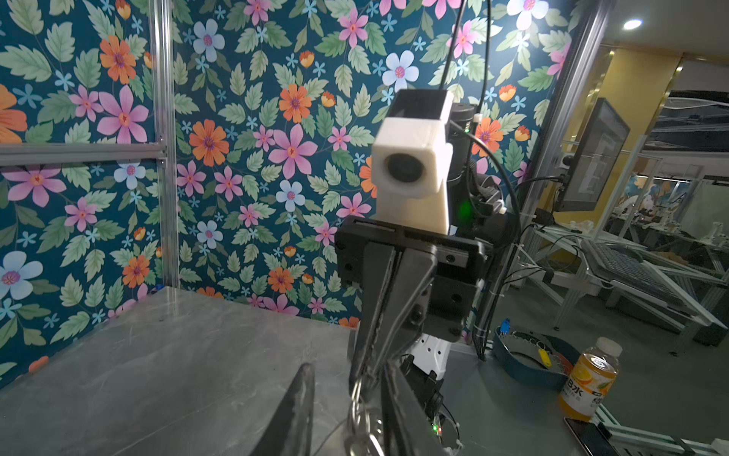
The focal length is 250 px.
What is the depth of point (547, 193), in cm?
71.5
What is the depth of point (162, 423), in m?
0.460
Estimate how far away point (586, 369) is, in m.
0.592
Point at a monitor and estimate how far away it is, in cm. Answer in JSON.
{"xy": [606, 130], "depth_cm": 53.7}
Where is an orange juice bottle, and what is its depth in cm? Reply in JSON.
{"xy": [590, 380], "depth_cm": 58.5}
